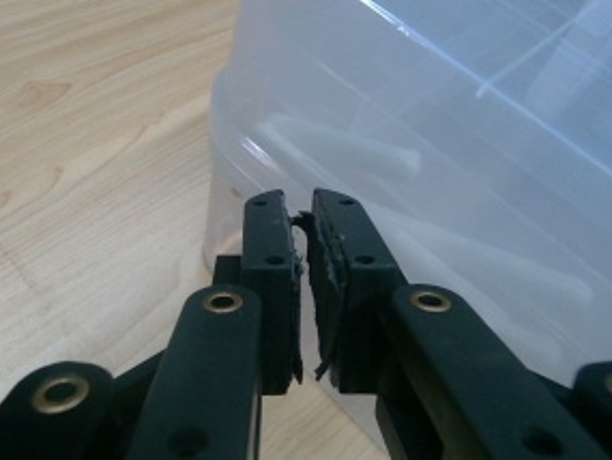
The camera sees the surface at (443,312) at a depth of 2.9 inches.
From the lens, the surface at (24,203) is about 10.0 inches away.
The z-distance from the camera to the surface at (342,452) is 8.9 inches.
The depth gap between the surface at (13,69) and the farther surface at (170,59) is 1.9 inches.
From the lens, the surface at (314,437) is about 9.0 inches away.
